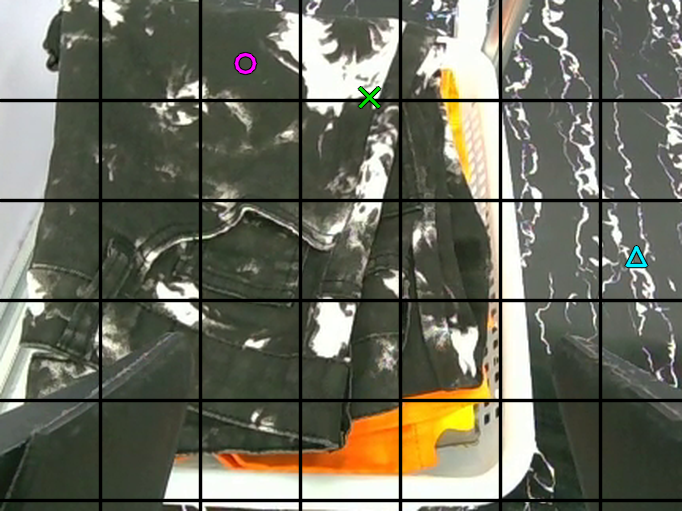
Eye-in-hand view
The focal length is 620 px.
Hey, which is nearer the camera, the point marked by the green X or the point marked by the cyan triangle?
point marked by the green X

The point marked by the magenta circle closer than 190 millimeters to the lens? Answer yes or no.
No.

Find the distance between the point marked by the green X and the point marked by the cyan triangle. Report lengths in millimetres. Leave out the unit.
283

